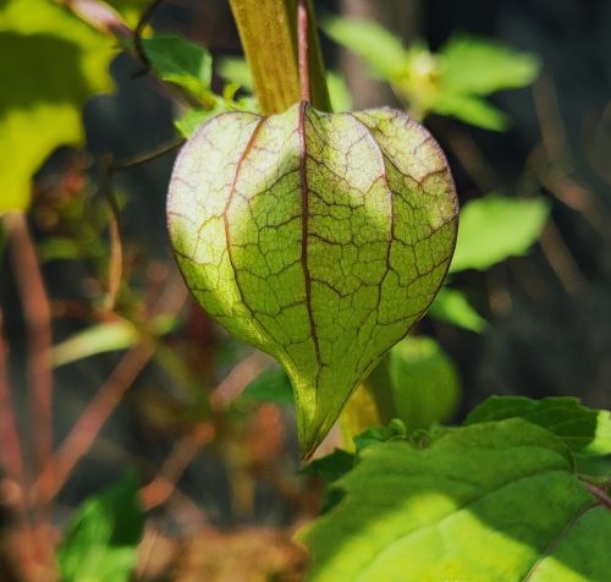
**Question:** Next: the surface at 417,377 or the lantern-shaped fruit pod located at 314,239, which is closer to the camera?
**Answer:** That's the lantern-shaped fruit pod located at 314,239.

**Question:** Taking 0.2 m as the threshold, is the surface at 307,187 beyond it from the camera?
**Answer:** No.

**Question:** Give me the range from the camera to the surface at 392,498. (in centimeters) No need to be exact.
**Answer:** Maybe 14 cm.

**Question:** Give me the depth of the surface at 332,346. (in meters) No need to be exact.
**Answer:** 0.14 m.

